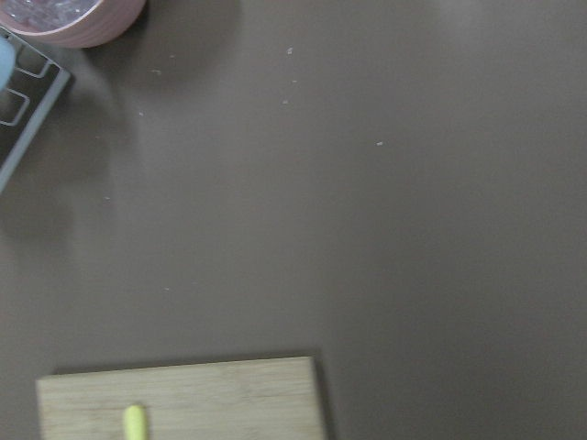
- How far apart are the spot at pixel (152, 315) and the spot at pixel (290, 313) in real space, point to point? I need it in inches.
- Approximately 6.4 inches.
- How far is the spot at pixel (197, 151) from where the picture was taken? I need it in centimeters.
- Approximately 49.8 centimeters.
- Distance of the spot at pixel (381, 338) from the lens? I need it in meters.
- Approximately 0.428 meters.
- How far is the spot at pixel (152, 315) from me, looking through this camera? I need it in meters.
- Approximately 0.490 meters.
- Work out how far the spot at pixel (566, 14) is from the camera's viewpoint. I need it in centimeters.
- Approximately 41.6 centimeters.
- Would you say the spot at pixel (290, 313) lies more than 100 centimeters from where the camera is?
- No.
